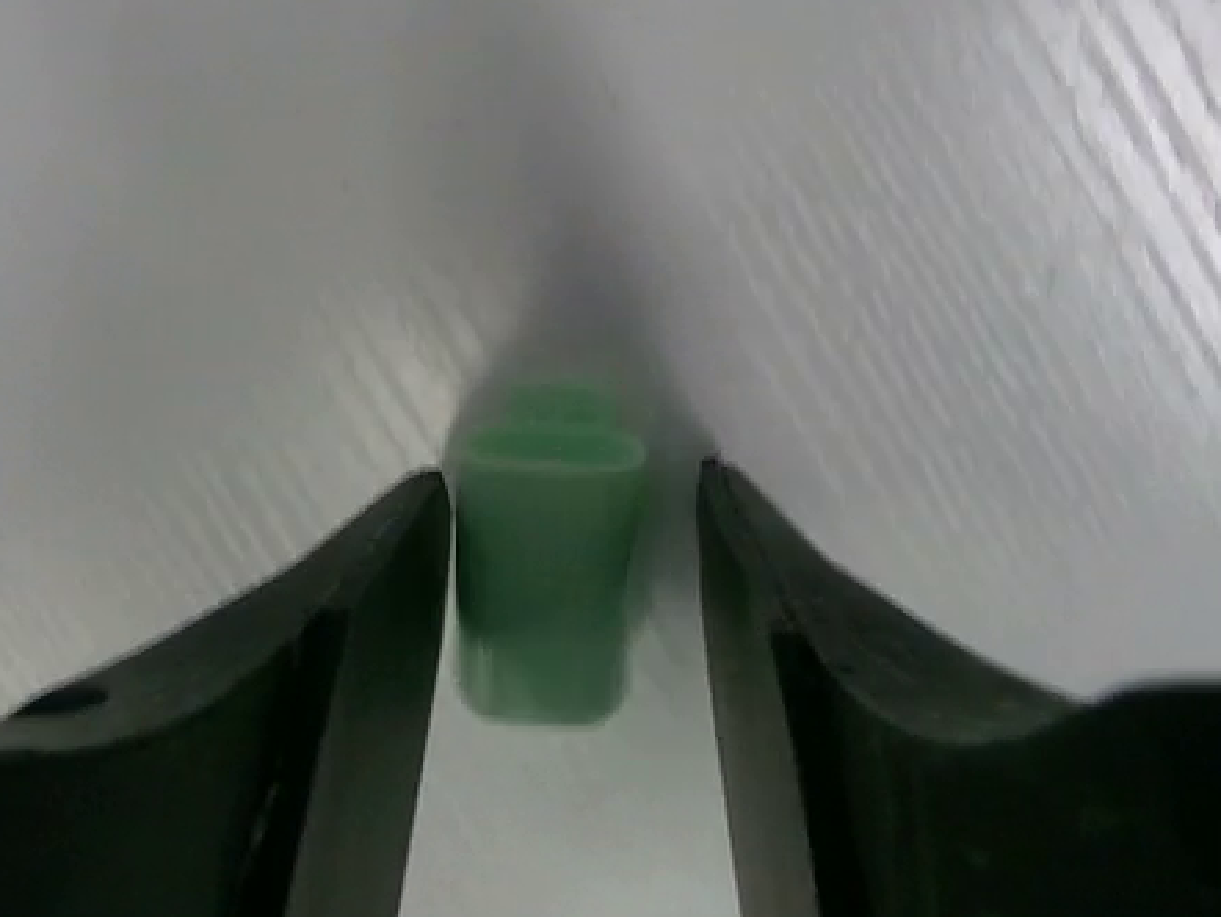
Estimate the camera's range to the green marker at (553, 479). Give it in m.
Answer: It's roughly 0.135 meters from the lens.
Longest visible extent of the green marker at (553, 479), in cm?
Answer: About 4.5 centimeters, I think.
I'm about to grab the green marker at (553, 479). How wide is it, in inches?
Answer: Maybe 0.9 inches.
